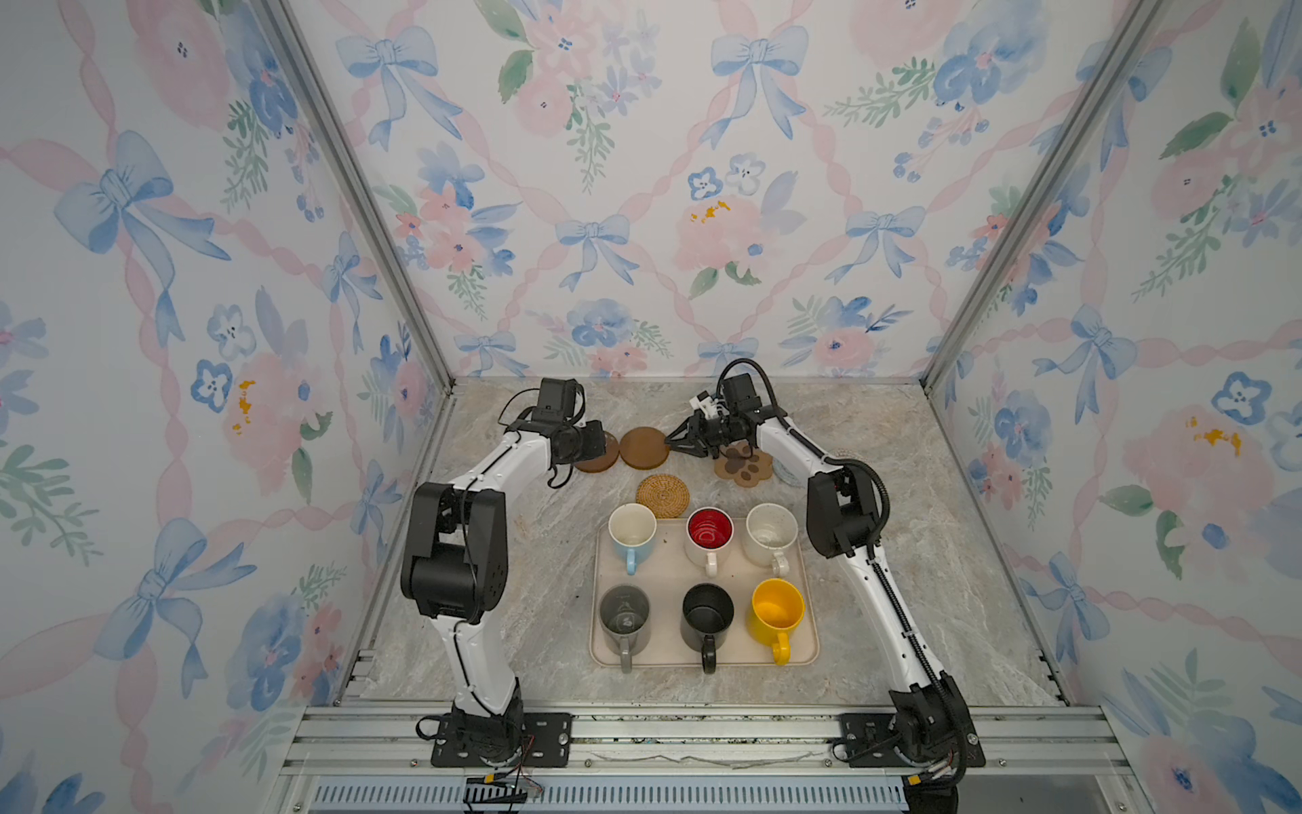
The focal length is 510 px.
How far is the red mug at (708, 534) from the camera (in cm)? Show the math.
Actual size ≈ 10.4 cm
Opposite edges: (695, 561), (720, 508)
Size in the image = √((720 - 695)² + (561 - 508)²) = 59 px
Depth = focal length × actual size / size in the image = 510 × 10.4 / 59 = 89.9 cm
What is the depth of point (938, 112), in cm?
81.9
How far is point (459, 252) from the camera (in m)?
1.003
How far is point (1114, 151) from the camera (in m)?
0.772
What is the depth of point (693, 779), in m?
0.734
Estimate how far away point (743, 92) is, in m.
0.803
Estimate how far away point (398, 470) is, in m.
1.078
